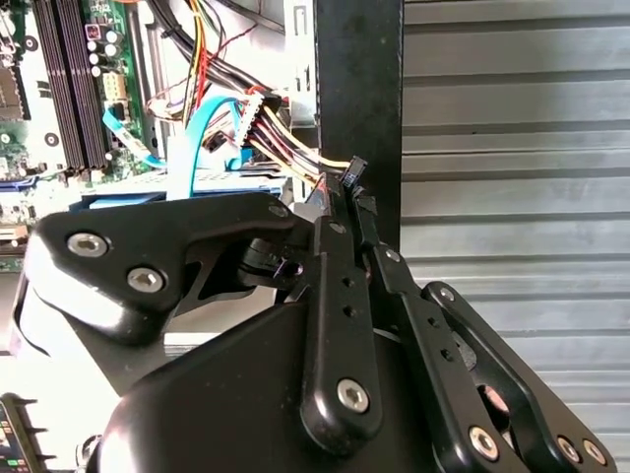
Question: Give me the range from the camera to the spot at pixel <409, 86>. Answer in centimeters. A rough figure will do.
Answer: 33

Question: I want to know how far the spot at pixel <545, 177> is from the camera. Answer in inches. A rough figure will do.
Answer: 14

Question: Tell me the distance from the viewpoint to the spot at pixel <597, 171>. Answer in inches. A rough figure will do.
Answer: 14

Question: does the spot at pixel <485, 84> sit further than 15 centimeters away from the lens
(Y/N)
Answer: Y

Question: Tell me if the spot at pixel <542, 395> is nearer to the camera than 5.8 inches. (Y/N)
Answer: Y

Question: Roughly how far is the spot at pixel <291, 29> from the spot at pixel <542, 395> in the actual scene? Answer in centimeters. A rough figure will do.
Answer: 16

